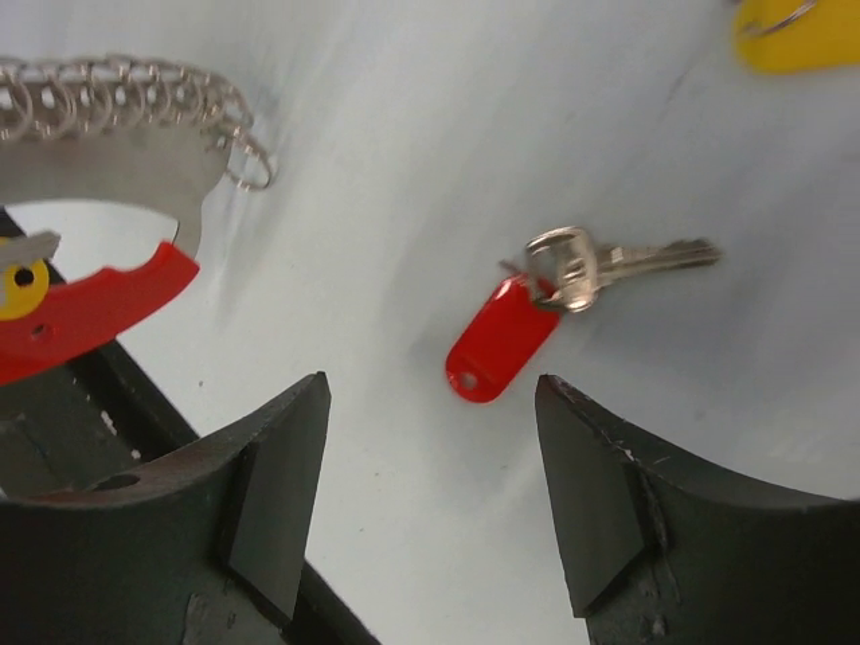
1. Output the position of the red tag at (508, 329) minus the position of the fingertips, along camera axes x right, y down, z forward, in inches.
(0.9, -0.6, 0.6)
